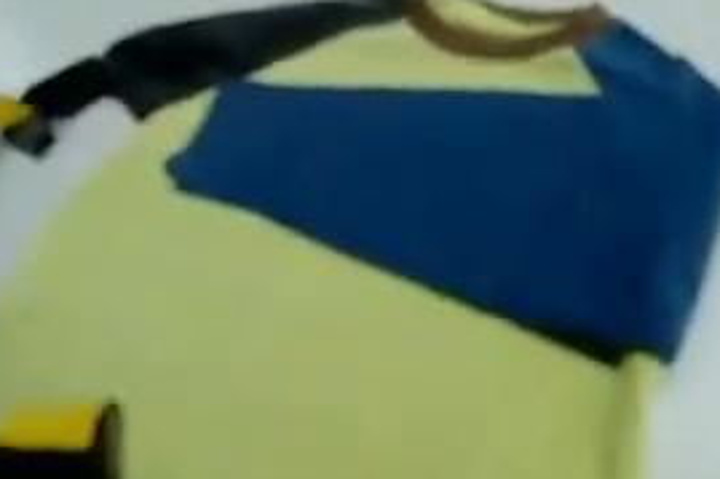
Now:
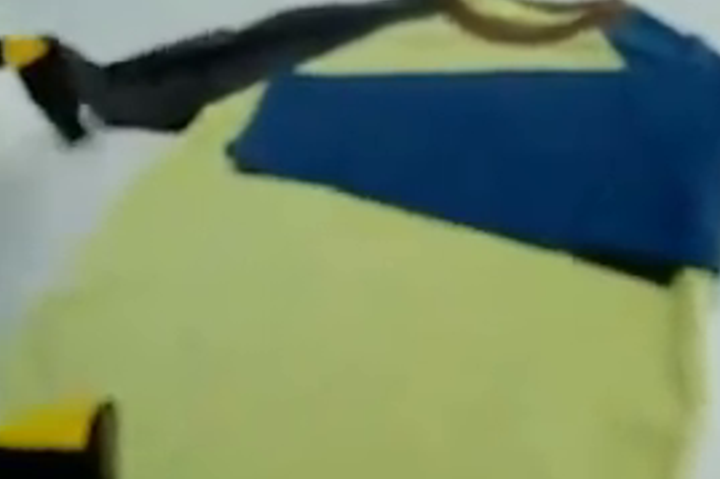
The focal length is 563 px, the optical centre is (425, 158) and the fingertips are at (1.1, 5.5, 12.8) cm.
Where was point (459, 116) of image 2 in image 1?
[409, 142]
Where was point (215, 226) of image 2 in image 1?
[148, 249]
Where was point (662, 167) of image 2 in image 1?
[625, 220]
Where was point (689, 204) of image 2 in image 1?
[649, 269]
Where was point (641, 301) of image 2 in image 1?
[581, 380]
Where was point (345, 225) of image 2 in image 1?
[277, 260]
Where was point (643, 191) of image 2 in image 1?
[599, 248]
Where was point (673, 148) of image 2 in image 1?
[640, 197]
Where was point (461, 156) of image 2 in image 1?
[406, 190]
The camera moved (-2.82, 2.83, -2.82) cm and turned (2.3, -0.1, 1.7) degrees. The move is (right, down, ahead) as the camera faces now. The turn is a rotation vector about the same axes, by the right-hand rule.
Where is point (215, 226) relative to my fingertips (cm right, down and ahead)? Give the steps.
Match in image 1: (148, 249)
Lens distortion: too large to triangulate
Depth: about 30.8 cm
Right of the camera: about -12.1 cm
Down from the camera: about 3.9 cm
Offset = (right, down, depth) - fingertips = (-12.1, 3.9, 30.8) - (1.1, 5.5, 12.8) = (-13.2, -1.6, 18.0) cm
Between the fingers? no
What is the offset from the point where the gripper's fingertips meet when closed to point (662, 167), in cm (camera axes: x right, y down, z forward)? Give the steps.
Match in image 1: (625, 220)
Lens distortion: large, but it has little effect on this depth
Corrected for the turn = (625, 220) rotated by (-2.3, 0.1, -1.7) degrees = (629, 237)
Shift in y = 237 - 167 = 70 px
Pixels from centre = 237 - 158 = 79 px
Depth = (focal length * move down - pixels from centre * move ahead) / shift = (563 * 2.83 - 79 * (-2.82)) / 70 = (1593.29 - (-222.78)) / 70 = 1816.07 / 70 = 25.9 cm
Right of the camera: about 11.6 cm
Down from the camera: about 0.4 cm
Offset = (right, down, depth) - fingertips = (11.6, 0.4, 25.9) - (1.1, 5.5, 12.8) = (10.5, -5.1, 13.1) cm
Between the fingers? no
